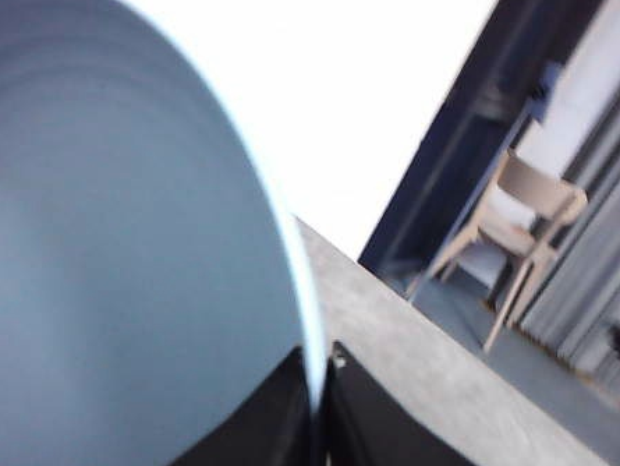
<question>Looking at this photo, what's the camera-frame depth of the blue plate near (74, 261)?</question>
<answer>Approximately 19.3 centimeters</answer>
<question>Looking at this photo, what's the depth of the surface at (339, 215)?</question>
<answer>Approximately 138.0 centimeters</answer>
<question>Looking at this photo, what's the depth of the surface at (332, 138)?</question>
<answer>Approximately 119.0 centimeters</answer>
